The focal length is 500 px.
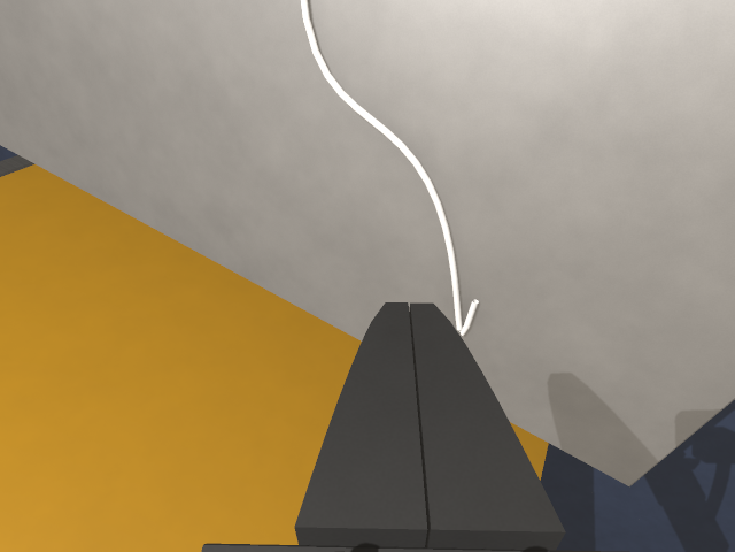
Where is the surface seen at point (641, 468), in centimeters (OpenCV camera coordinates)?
(22.9, 16.1, 41.6)

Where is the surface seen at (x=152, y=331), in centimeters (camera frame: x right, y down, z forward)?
(-33.0, 8.5, 76.4)

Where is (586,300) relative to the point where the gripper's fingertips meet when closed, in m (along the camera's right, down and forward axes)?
(0.144, 0.006, 0.189)

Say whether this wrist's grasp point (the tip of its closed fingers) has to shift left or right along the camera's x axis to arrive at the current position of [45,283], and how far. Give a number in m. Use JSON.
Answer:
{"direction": "left", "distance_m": 0.523}

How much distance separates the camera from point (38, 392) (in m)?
0.651

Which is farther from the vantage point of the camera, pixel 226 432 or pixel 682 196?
pixel 226 432

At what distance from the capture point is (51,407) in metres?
0.640

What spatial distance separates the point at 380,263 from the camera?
1.397ft

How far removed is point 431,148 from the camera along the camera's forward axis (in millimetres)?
351

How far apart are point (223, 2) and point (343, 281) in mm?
239

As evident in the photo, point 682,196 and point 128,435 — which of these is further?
point 128,435

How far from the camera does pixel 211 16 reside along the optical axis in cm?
37.4

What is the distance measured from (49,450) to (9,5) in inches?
19.07

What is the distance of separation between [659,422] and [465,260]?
0.640ft

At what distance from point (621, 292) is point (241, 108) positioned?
32.1 centimetres

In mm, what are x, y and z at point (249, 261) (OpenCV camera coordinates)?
(-118, -14, 499)

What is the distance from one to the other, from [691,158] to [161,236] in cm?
86.0

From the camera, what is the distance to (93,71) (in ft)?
1.505

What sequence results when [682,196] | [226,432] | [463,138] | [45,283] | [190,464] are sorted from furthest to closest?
[45,283], [226,432], [190,464], [463,138], [682,196]

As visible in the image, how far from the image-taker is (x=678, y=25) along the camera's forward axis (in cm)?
25.7

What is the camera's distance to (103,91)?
466 millimetres

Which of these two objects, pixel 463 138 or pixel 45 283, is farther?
pixel 45 283

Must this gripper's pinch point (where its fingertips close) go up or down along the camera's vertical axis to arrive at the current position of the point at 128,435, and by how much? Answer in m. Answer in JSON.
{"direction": "down", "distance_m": 0.192}

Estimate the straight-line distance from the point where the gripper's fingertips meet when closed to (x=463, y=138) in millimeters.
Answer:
204

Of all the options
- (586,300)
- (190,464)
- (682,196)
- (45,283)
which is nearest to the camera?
(682,196)

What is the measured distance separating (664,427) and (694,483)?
4.296 ft

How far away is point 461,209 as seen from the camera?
366 mm
